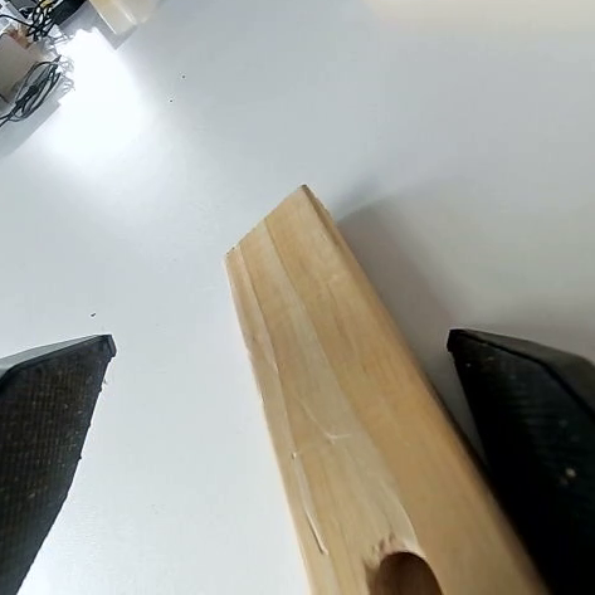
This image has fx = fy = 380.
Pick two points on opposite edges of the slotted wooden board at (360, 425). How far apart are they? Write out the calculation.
True size ≈ 3.8 cm
Endpoints: (282, 470), (429, 386)
Size in the image = √((429 - 282)² + (470 - 386)²) = 169 px
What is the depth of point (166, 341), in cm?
14.6
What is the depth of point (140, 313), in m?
0.163
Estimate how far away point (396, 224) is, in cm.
11.8
